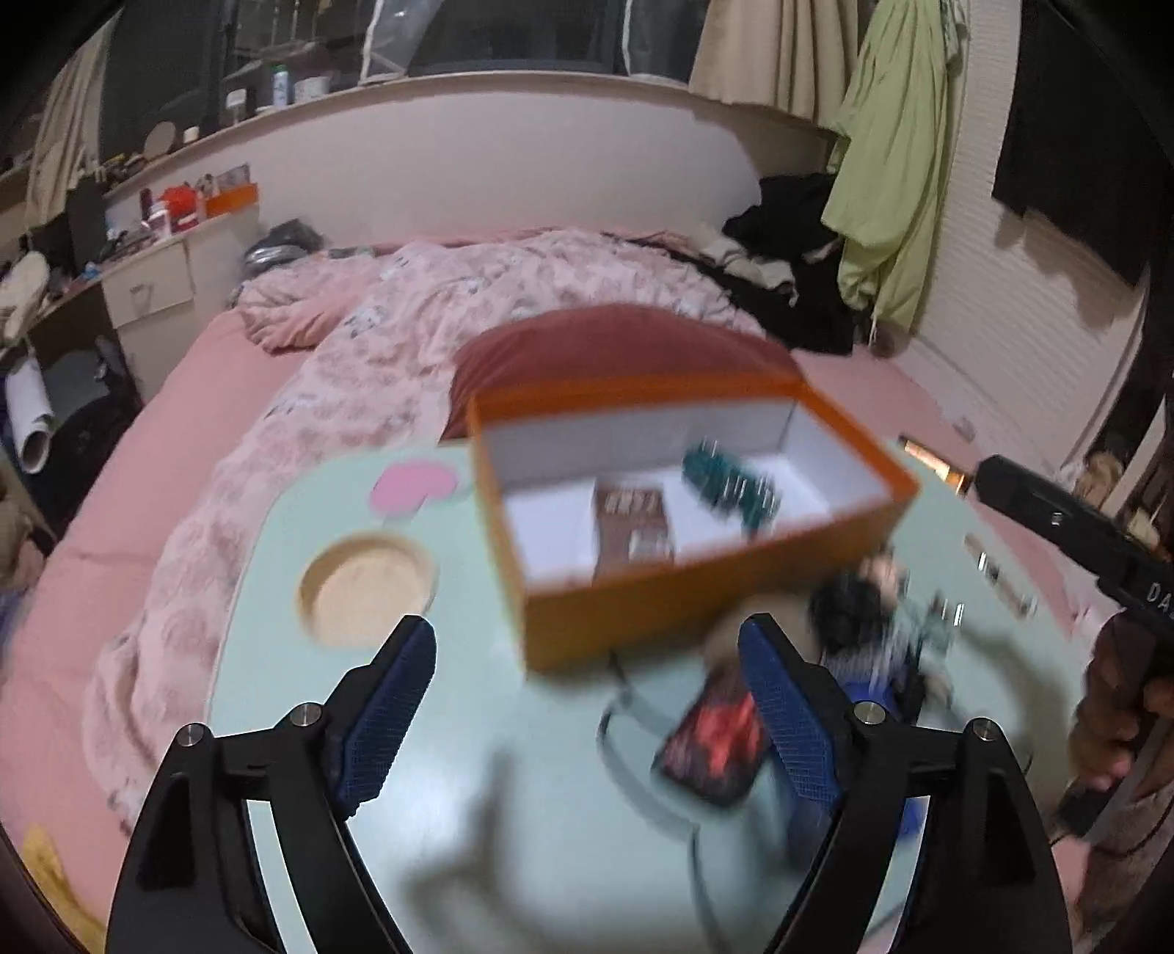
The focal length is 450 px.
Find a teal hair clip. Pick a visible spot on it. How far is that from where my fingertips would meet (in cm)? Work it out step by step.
Where the fingertips would meet: pixel (585, 615), depth: about 13.1 cm
Teal hair clip: pixel (726, 483), depth: about 26.4 cm
Ahead = object depth - fingertip depth = 26.4 - 13.1 = 13.3 cm
Right of the fingertips: about 8.4 cm
Down from the fingertips: about -4.3 cm
Distance = sqrt(ahead^2 + right^2 + down^2) = sqrt(13.3^2 + 8.4^2 + (-4.3)^2) = 16.3 cm
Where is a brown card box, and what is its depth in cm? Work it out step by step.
Location: (634, 525)
Edge pixels: (596, 531), (669, 531)
Span in the image = 669 - 596 = 73 px
True span: about 3.9 cm
Depth = focal length * true span / span in the image = 450 * 3.9 / 73 = 24.0 cm
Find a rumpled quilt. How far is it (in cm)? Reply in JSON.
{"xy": [412, 330], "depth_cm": 62.8}
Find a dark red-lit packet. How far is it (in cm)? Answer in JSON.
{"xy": [712, 748], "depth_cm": 14.3}
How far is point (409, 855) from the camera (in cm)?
12.0
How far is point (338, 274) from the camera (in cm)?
82.6
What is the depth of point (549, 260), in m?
0.609
